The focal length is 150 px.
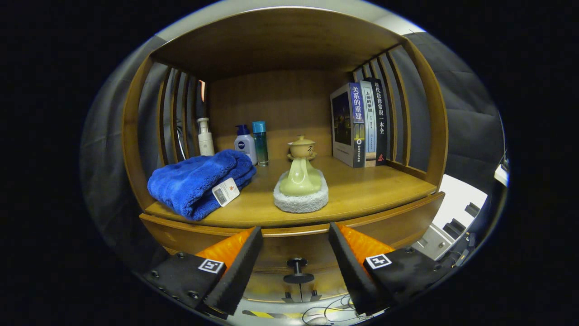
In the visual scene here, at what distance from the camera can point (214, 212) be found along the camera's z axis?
189 millimetres

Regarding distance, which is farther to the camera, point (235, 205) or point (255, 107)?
point (255, 107)

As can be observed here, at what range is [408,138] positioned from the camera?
25.6 cm

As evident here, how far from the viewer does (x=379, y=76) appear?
292 millimetres

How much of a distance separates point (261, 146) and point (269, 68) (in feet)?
1.082

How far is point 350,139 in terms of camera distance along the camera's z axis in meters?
0.356

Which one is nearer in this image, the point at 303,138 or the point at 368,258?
the point at 368,258

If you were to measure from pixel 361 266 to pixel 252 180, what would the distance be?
295mm

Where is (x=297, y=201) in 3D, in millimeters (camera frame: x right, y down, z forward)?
(5, 46, 179)

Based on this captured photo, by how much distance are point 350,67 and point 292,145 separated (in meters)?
0.406

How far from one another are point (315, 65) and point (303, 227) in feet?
1.823

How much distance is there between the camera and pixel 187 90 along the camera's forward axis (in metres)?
0.288

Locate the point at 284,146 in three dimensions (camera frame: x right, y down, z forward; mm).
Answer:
(-30, -91, 524)

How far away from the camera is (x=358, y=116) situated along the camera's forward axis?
0.317 m

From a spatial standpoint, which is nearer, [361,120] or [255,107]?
[361,120]

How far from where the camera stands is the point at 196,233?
0.149 metres

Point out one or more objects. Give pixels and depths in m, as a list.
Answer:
- white spray bottle (206, 136): 0.399 m
- folded blue towel (199, 181): 0.172 m
- white pump bottle (244, 144): 0.429 m
- books (359, 124): 0.323 m
- countertop (362, 194): 0.214 m
- drawer (296, 253): 0.156 m

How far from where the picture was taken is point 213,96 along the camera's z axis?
43.9 centimetres
